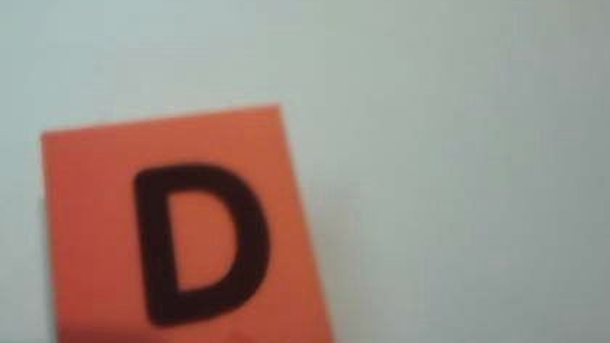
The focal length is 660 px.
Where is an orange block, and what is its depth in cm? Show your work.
Location: (185, 275)
Endpoints: (52, 273), (309, 243)
Size in pixels = √((309 − 52)² + (273 − 243)²) = 259 px
Physical size ≈ 4.9 cm
Depth = focal length × physical size / size in pixels = 660 × 4.9 / 259 = 12.5 cm
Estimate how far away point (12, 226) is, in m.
0.173
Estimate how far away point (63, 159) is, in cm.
13.0
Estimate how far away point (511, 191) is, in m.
0.200
